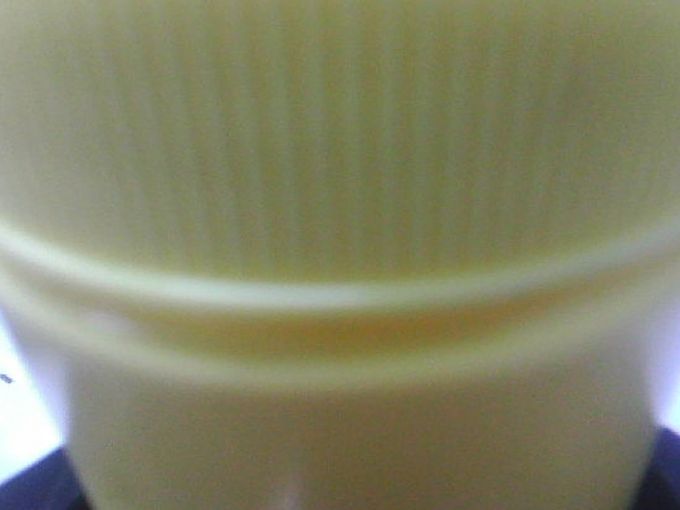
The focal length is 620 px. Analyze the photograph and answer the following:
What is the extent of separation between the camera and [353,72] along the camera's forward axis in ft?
0.399

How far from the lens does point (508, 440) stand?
10.3cm

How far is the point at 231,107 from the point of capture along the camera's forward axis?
125 millimetres

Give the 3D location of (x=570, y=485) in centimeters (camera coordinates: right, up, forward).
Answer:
(3.3, -3.3, 9.1)

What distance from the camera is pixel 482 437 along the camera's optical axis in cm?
9.2

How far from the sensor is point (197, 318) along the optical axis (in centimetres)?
15.4

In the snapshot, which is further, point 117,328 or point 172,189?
point 117,328

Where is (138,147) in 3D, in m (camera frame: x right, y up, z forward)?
(-0.045, 0.024, 0.139)

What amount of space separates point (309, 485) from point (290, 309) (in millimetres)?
88

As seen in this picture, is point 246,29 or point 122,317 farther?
point 122,317

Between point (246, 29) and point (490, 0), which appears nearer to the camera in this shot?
point (246, 29)

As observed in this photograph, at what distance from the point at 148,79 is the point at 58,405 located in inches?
4.70

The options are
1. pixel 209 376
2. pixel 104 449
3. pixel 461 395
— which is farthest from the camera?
pixel 461 395

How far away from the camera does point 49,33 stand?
123 millimetres

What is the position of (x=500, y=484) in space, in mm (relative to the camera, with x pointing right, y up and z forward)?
(25, -36, 98)

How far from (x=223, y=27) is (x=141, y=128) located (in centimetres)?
3.3

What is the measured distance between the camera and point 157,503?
0.287ft

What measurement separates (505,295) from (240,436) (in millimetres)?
78

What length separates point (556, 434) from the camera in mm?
92

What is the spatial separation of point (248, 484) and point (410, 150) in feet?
0.224

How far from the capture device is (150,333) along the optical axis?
0.495 feet

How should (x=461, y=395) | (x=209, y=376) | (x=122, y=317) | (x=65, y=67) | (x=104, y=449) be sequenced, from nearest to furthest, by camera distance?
(x=104, y=449) → (x=209, y=376) → (x=65, y=67) → (x=461, y=395) → (x=122, y=317)

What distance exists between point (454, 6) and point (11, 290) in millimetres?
182
